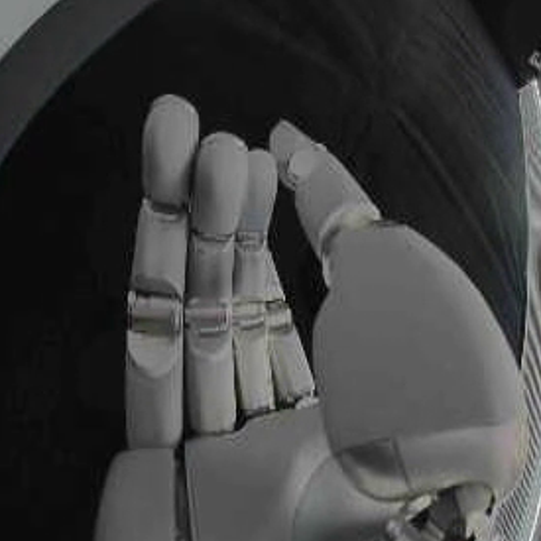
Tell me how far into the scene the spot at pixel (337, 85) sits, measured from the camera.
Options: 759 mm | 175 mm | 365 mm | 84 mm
759 mm
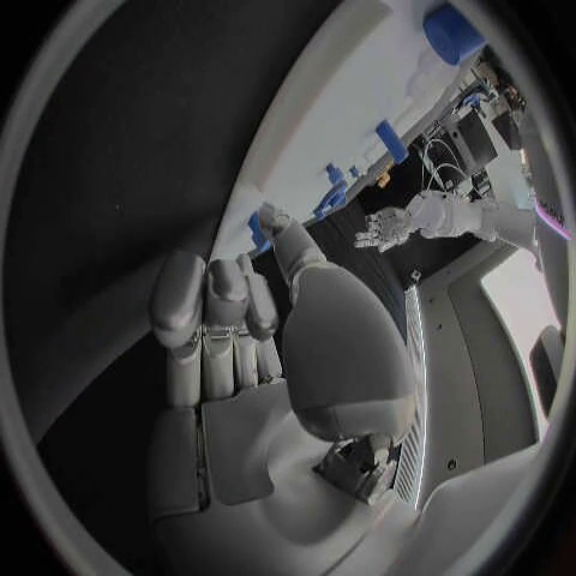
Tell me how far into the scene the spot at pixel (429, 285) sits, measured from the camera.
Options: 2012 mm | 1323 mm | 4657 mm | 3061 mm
2012 mm
